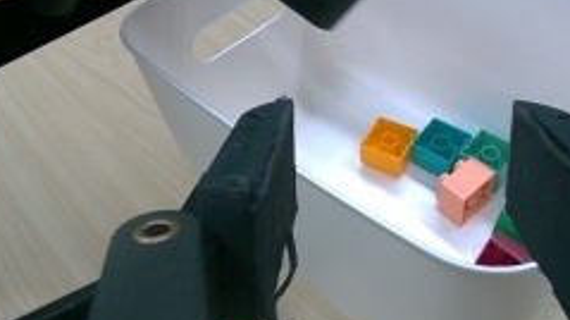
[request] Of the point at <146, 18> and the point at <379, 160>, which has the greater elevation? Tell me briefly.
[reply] The point at <146, 18> is higher.
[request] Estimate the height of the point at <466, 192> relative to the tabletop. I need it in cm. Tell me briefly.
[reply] It's 3.7 centimeters up.
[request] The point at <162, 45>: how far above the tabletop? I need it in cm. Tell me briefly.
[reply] Its height is 12.0 centimeters.
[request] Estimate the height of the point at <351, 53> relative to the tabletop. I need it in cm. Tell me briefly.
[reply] It's 3.6 centimeters up.
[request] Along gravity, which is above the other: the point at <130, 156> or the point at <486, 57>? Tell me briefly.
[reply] It's the point at <486, 57>.
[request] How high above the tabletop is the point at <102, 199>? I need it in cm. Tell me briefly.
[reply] Its height is 0.0 centimeters.
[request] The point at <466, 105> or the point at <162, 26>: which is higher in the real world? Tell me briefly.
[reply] The point at <162, 26> is higher.
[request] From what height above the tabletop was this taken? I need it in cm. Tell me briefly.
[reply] It's 30.3 centimeters up.
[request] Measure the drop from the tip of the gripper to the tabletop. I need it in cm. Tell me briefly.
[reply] I'd estimate 22.0 centimeters.
